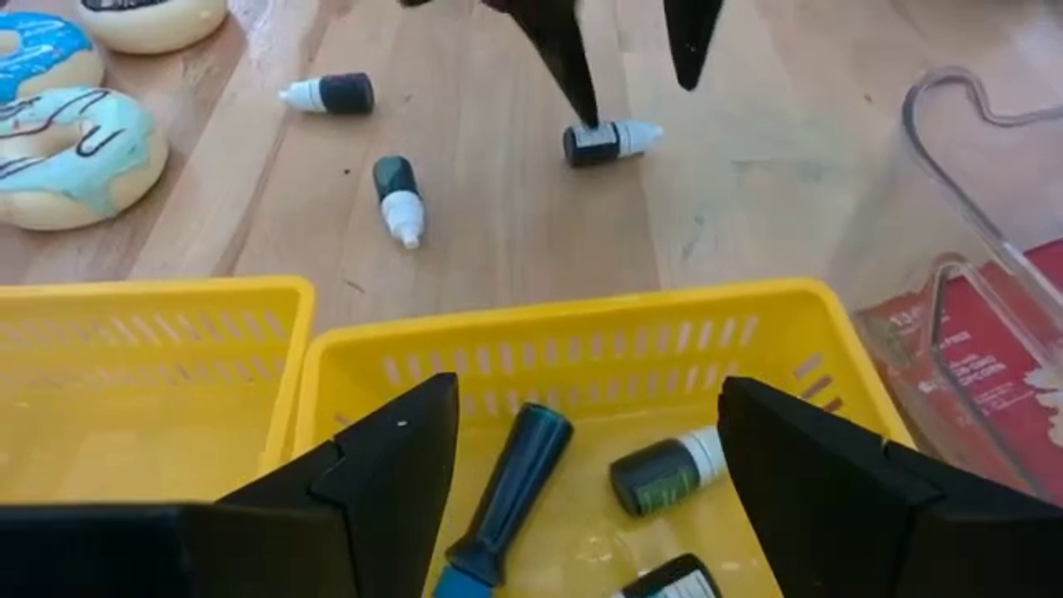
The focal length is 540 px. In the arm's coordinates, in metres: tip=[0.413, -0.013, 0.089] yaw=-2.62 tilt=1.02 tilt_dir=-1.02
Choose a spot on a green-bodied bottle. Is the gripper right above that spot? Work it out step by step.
Green-bodied bottle: at (665, 474)
Going straight down, the gripper lands at: (576, 516)
Error right in the image ≈ 0.027 m
Error up in the image ≈ 0.007 m
Image right, in the arm's axes = (cos(yaw), sin(yaw)) = (cos(-2.62), sin(-2.62)) = (-0.867, -0.498)
Image up, in the arm's axes = (-sin(yaw), cos(yaw)) = (0.498, -0.867)
Move = error right × image right + error up × image up = 0.027 × (-0.867, -0.498) + 0.007 × (0.498, -0.867) = (-0.020, -0.020) m
Goal = tip + move = (0.413, -0.013) + (-0.020, -0.020) = (0.393, -0.033) m
Distance to move = √((-0.020)² + (-0.020)²) = 0.028 m
Lined up (within 0.02 m)? 0.028 ≥ 0.02, so no
